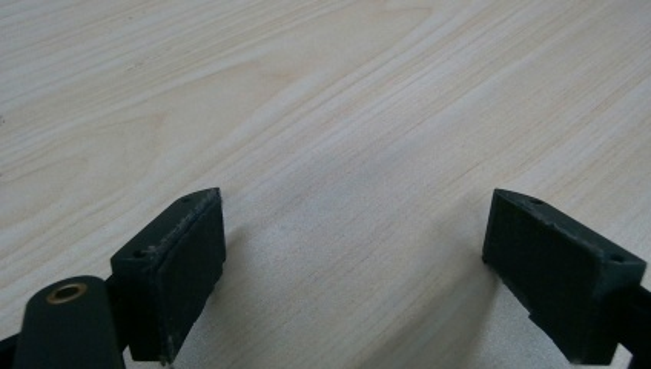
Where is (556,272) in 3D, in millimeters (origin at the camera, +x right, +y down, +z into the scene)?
(48, 18, 69)

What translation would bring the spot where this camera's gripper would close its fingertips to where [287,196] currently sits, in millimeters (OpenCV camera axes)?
(-23, -4, 4)

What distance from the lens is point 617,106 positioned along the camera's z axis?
0.134 metres

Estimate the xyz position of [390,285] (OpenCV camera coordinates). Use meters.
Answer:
(0.020, 0.031, 0.103)

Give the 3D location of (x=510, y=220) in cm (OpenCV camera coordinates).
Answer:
(4.6, 0.9, 8.2)

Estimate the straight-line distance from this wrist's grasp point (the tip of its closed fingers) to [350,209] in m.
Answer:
0.002

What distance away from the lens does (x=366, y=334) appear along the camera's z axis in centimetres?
9.7

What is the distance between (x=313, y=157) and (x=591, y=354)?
0.092 meters

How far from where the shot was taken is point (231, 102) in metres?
0.136

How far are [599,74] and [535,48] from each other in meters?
0.028

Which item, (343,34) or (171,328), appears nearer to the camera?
(171,328)

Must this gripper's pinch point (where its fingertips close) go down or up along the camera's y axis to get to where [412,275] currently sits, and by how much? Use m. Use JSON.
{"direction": "down", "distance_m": 0.021}

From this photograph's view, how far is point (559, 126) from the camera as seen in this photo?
0.130 metres

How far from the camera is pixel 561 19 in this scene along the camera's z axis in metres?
0.158

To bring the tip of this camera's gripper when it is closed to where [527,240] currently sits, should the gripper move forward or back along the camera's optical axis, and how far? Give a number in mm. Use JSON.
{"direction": "back", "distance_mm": 37}

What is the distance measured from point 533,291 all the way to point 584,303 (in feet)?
0.041

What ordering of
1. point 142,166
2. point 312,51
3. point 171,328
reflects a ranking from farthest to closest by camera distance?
point 312,51 > point 142,166 > point 171,328

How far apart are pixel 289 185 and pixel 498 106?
0.295ft

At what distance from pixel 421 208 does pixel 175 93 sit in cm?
10.8

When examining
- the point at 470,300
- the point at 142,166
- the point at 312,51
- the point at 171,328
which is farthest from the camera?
the point at 312,51

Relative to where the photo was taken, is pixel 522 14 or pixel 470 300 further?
pixel 522 14

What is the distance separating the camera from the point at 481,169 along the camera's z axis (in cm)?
12.1

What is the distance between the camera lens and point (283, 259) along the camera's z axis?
0.107m

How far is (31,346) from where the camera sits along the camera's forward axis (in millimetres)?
47

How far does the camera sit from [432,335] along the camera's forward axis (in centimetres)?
9.7

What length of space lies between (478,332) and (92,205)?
0.435 ft
